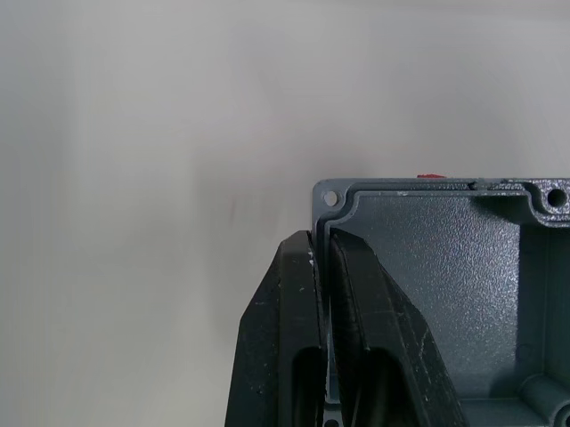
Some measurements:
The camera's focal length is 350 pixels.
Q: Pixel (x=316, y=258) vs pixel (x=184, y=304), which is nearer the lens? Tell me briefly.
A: Pixel (x=316, y=258) sits closer.
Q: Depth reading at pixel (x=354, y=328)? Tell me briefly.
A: Somewhere near 6.2 centimeters.
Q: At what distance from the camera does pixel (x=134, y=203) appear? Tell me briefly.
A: Estimated at 13.2 centimeters.
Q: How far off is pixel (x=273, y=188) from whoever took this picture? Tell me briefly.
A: Its depth is about 14.0 centimeters.
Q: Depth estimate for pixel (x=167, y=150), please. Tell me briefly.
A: That's 13.6 centimeters.
